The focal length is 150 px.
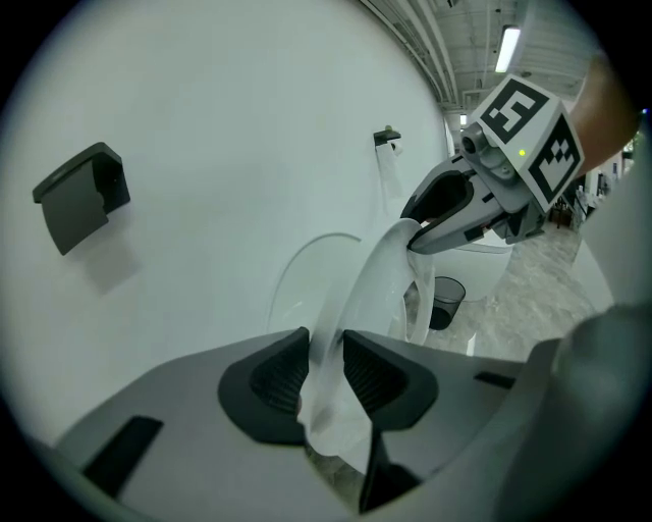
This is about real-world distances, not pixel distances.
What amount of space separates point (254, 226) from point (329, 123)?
46.9 centimetres

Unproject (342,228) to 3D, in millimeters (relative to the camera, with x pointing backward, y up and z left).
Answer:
(-628, 122, -74)

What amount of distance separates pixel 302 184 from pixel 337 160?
201mm

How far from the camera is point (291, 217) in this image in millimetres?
455

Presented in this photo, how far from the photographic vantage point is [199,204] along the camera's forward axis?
0.276 meters

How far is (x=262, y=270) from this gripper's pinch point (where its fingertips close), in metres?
0.366

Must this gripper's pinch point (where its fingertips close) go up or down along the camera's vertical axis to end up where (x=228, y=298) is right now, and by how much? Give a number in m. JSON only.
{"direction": "down", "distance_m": 0.055}

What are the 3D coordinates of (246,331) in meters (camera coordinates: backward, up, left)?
(-0.415, -0.228, 0.244)

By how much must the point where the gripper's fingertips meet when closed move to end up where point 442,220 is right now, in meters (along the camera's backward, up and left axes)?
(-0.011, 0.088, -0.102)

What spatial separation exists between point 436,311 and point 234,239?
3.684 ft

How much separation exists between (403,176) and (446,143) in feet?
13.684

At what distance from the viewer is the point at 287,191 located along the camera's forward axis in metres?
0.423

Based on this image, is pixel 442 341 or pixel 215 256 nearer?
pixel 215 256

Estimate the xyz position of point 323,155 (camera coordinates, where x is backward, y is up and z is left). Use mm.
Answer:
(-479, 361, 6)

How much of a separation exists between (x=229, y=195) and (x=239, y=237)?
10.7 centimetres

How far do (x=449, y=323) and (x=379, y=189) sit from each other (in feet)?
3.092

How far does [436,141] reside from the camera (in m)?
1.855

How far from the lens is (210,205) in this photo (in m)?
0.294

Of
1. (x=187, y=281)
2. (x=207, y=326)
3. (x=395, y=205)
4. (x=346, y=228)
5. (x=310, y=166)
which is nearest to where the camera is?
(x=187, y=281)

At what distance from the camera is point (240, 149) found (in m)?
0.304

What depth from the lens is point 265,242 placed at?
0.412 meters

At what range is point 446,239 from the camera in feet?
0.383

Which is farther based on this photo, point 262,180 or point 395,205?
point 395,205

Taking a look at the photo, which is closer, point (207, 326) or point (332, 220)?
point (207, 326)

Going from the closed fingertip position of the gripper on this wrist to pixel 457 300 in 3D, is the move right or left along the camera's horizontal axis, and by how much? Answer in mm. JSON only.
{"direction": "right", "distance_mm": 777}

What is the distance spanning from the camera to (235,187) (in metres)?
0.324

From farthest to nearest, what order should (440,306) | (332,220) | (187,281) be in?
(440,306) → (332,220) → (187,281)
